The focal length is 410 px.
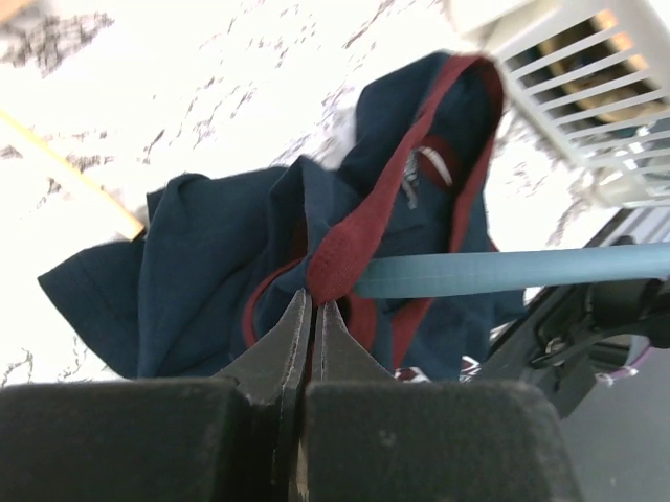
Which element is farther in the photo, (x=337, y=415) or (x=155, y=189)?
(x=155, y=189)

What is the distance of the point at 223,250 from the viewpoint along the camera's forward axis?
22.6 cm

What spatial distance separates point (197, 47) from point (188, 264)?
164 mm

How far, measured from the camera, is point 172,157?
0.277 metres

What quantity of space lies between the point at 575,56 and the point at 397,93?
163 millimetres

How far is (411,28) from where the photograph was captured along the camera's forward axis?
1.201ft

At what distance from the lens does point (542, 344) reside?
0.430 metres

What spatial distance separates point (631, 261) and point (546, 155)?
29.8cm

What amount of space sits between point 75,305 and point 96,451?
0.798 feet

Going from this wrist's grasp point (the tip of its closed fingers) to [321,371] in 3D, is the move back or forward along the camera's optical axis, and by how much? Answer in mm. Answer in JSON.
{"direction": "back", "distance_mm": 67}

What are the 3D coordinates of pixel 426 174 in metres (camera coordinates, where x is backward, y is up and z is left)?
(-0.334, 0.067, -0.072)

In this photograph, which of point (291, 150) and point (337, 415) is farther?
point (291, 150)

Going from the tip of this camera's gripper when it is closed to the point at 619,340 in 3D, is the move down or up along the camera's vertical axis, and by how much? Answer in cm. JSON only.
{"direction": "down", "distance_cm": 8.3}

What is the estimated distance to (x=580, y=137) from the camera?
40.8cm

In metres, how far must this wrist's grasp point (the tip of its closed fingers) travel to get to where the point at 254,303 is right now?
0.075

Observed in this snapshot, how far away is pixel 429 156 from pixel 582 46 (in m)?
0.139

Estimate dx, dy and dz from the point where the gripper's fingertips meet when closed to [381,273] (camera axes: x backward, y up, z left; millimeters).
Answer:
(-9, 12, -23)

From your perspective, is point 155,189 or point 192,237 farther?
point 155,189

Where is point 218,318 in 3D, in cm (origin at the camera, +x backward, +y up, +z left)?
(-22.4, -3.4, 6.6)

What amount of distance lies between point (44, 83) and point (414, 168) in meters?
0.251

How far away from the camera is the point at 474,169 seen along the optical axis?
1.065ft

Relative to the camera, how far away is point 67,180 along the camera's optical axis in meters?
0.231

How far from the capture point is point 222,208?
0.773ft

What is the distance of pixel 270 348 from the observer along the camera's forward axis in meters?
0.097

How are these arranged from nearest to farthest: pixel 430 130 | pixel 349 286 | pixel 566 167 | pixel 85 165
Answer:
pixel 349 286 → pixel 85 165 → pixel 430 130 → pixel 566 167

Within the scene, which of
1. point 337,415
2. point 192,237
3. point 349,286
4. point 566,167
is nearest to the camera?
point 337,415

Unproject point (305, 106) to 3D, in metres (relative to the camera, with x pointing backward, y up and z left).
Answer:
(-0.320, 0.117, 0.026)
